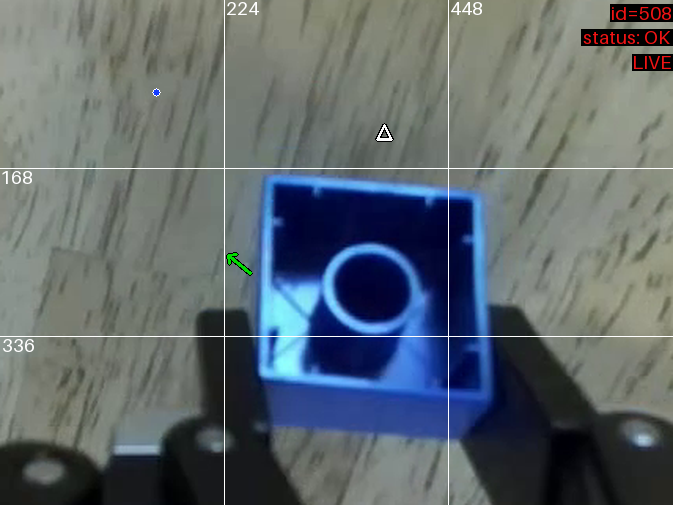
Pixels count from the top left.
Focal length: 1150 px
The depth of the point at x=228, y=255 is 0.197 m.
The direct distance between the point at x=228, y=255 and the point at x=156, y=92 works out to 0.032 m.
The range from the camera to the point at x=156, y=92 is 0.184 m.
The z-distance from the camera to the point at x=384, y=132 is 0.191 m.
